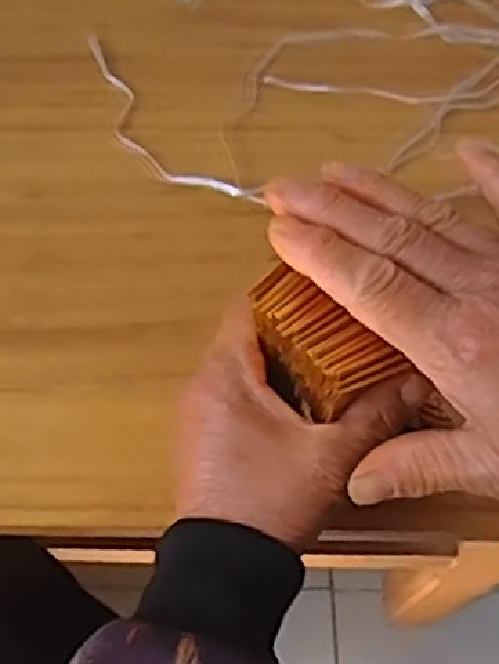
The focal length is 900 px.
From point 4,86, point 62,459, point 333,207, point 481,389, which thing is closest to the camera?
point 481,389

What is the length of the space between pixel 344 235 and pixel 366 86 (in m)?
0.209

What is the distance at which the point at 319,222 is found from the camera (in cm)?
31.9

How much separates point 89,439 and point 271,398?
107 mm

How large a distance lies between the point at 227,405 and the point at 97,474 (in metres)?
0.091

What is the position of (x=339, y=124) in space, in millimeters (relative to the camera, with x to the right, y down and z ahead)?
(47, -109, 487)

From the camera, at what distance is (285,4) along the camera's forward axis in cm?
52.8

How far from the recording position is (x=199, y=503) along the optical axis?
0.336 metres

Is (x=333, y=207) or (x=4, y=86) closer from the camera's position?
(x=333, y=207)

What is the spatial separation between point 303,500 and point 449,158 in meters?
0.235

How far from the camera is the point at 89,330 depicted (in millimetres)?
435

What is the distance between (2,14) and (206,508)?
1.056ft

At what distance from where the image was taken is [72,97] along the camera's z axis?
1.594 ft

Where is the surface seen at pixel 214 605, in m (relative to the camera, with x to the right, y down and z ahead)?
(-0.012, 0.094, 0.305)

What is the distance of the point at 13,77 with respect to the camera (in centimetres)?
49.0

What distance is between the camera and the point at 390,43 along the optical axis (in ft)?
1.687

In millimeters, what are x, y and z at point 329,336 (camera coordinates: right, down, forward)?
(28, 2, 324)

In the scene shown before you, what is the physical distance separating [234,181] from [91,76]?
0.331 ft

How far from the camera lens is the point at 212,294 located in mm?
442

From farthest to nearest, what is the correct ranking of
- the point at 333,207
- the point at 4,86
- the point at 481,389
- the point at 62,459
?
the point at 4,86 → the point at 62,459 → the point at 333,207 → the point at 481,389

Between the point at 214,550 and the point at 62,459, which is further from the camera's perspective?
the point at 62,459

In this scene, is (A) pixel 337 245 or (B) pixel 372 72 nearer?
(A) pixel 337 245

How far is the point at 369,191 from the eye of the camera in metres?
0.330
